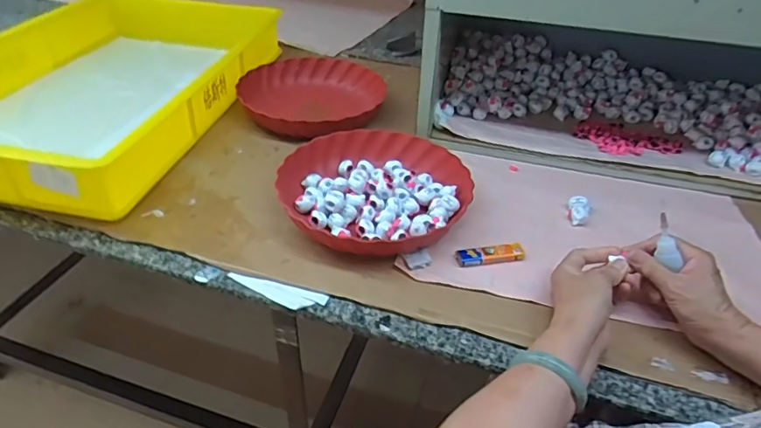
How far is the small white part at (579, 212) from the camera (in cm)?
66.9
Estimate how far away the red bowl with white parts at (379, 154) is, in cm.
66.8
